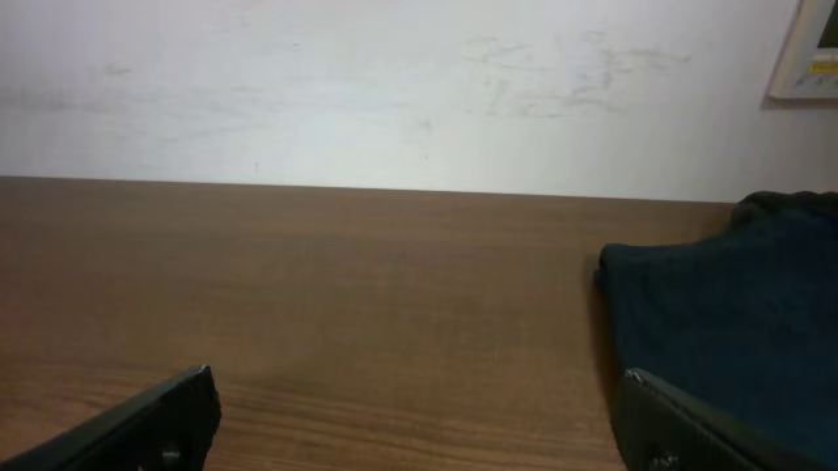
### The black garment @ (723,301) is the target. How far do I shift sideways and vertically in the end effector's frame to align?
Right by 10.3 inches / down by 5.2 inches

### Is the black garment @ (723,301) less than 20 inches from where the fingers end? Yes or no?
Yes

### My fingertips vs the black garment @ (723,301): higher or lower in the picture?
Lower

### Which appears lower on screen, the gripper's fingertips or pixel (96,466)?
Pixel (96,466)

